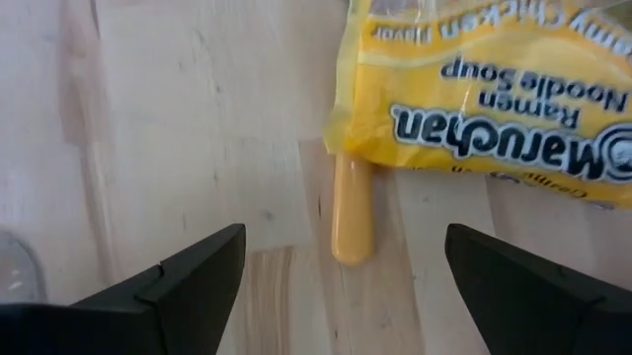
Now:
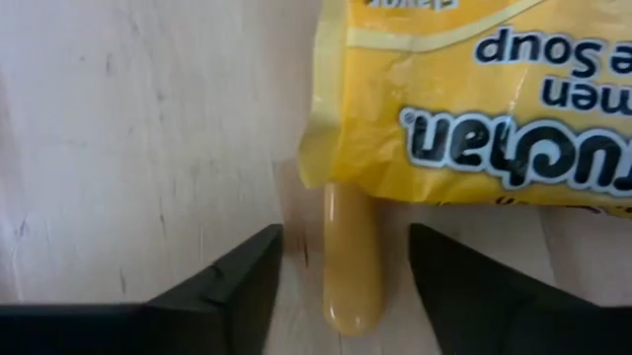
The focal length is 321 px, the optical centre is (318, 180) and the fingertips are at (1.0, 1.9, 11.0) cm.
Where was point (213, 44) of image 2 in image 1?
[260, 56]
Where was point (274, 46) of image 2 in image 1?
[304, 60]
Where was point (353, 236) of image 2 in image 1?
[354, 192]
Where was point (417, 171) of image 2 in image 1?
[400, 146]
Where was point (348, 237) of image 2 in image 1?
[352, 188]
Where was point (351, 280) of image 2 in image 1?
[351, 224]
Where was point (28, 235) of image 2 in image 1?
[114, 183]
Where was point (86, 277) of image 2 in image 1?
[156, 218]
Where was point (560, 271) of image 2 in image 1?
[499, 227]
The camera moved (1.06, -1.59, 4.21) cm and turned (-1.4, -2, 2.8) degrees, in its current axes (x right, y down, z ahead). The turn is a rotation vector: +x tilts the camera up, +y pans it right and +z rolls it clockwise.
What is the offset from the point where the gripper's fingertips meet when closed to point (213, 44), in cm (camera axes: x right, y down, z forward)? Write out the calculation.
In image 1: (260, 56)
Lens distortion: small
Without the rotation = (260, 56) rotated by (1.4, 2, -2.8) degrees = (265, 50)
Parallax in x = 265 − 213 = 52 px
Pixels from centre = 265 − 318 = -53 px
Depth = (focal length × move right − pixels from centre × move ahead) ÷ parallax = (321 × 1.06 − (-53) × 4.21) ÷ 52 = (340.26 − (-223.13)) ÷ 52 = 563.39 ÷ 52 = 10.8 cm
Right of the camera = (x − centre x) × depth ÷ focal length = (213 − 318) × 10.8 ÷ 321 = -3.5 cm
Down from the camera = (y − centre y) × depth ÷ focal length = (44 − 180) × 10.8 ÷ 321 = -4.6 cm
From the fingertips = (right, down, depth) − fingertips = (-3.5, -4.6, 10.8) − (1.0, 1.9, 11.0) = (-4.5, -6.5, -0.2) cm
Between the fingers? no
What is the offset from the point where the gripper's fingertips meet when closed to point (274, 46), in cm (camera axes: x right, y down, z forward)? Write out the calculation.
In image 1: (304, 60)
Lens distortion: small
Without the rotation = (304, 60) rotated by (1.4, 2, -2.8) degrees = (309, 52)
Parallax in x = 309 − 274 = 35 px
Pixels from centre = 309 − 318 = -9 px
Depth = (focal length × move right − pixels from centre × move ahead) ÷ parallax = (321 × 1.06 − (-9) × 4.21) ÷ 35 = (340.26 − (-37.89)) ÷ 35 = 378.15 ÷ 35 = 10.8 cm
Right of the camera = (x − centre x) × depth ÷ focal length = (274 − 318) × 10.8 ÷ 321 = -1.5 cm
Down from the camera = (y − centre y) × depth ÷ focal length = (46 − 180) × 10.8 ÷ 321 = -4.5 cm
From the fingertips = (right, down, depth) − fingertips = (-1.5, -4.5, 10.8) − (1.0, 1.9, 11.0) = (-2.5, -6.4, -0.2) cm
Between the fingers? no
